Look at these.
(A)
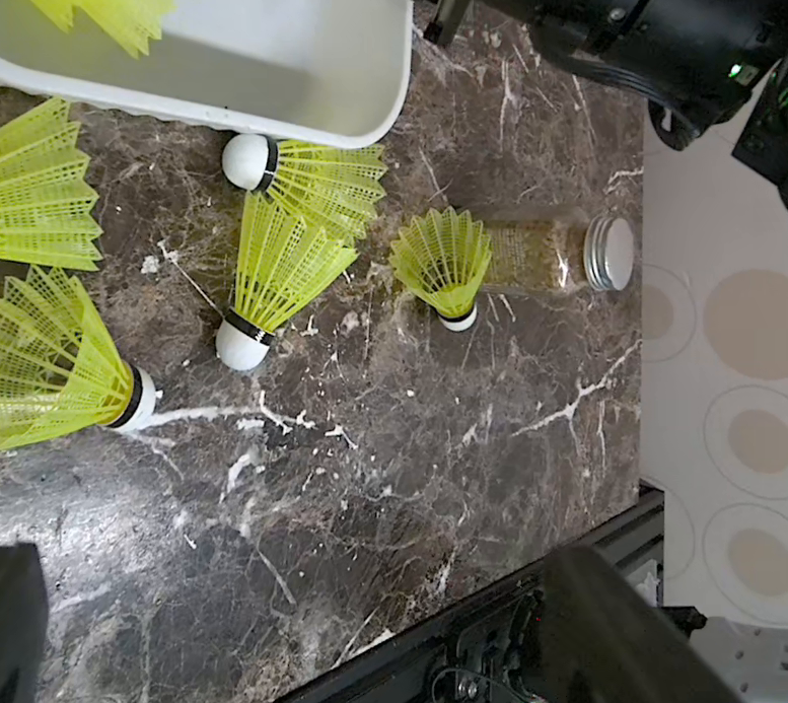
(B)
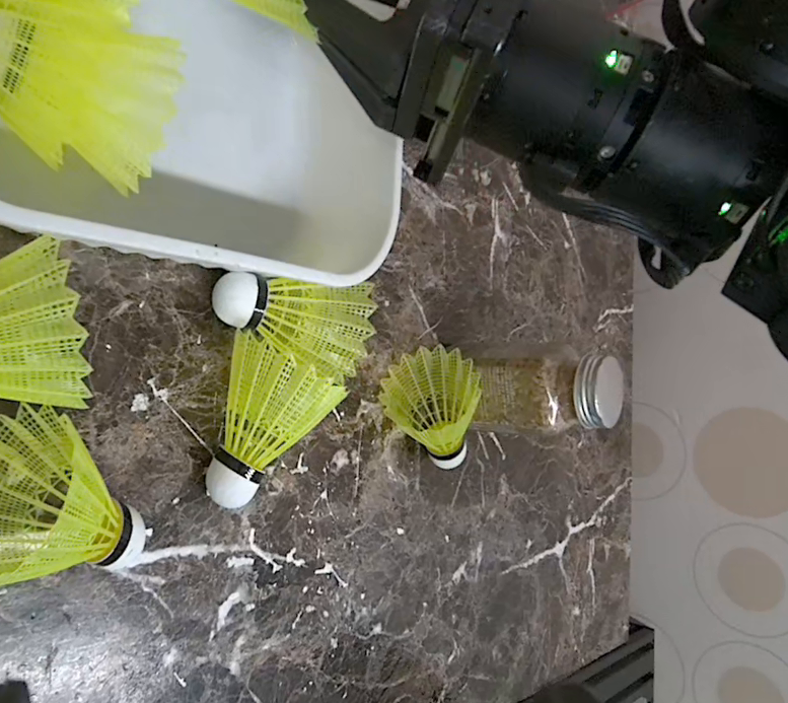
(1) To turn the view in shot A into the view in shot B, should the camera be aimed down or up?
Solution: up
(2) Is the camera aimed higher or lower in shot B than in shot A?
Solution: higher
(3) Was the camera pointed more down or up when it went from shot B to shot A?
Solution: down
